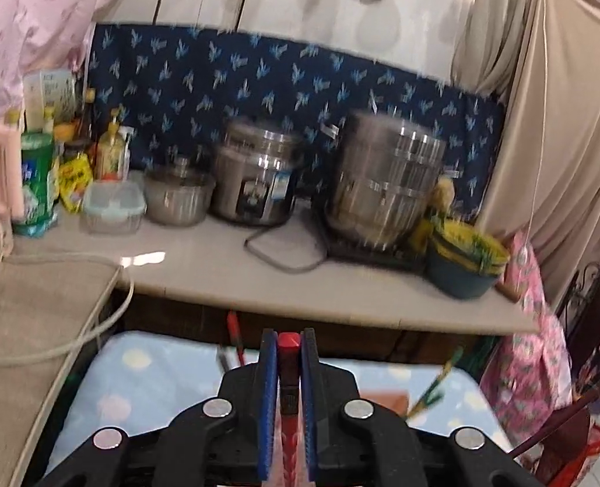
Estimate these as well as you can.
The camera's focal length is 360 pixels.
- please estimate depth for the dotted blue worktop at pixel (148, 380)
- Measured from the camera, the dotted blue worktop at pixel (148, 380) is 18.3 inches away.
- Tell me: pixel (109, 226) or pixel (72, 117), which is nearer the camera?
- Of the two, pixel (109, 226) and pixel (72, 117), the one nearest the camera is pixel (109, 226).
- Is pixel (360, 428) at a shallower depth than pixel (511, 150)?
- Yes
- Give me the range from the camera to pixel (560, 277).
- The camera is separated from pixel (560, 277) by 47.1 inches.
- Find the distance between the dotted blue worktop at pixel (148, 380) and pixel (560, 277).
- Pixel (560, 277) lies at a distance from the dotted blue worktop at pixel (148, 380) of about 58.9 inches.
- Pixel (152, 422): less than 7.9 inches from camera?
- No
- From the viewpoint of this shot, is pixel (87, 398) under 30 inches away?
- Yes
